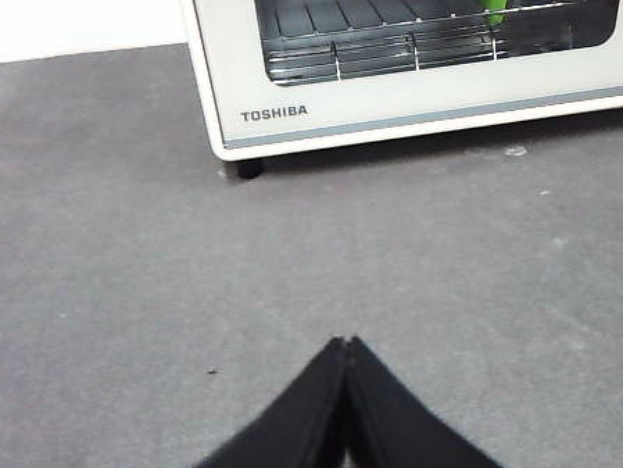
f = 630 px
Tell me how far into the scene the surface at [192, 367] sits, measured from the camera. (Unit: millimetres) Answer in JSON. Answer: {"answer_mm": 300}
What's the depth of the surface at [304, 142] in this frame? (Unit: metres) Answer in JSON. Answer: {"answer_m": 0.412}
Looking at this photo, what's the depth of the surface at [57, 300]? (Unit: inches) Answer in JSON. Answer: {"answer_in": 14.0}
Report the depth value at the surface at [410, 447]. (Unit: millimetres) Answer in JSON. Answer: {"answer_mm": 85}
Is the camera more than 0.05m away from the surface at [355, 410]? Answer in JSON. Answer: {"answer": true}
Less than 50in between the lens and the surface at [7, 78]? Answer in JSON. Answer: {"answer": true}
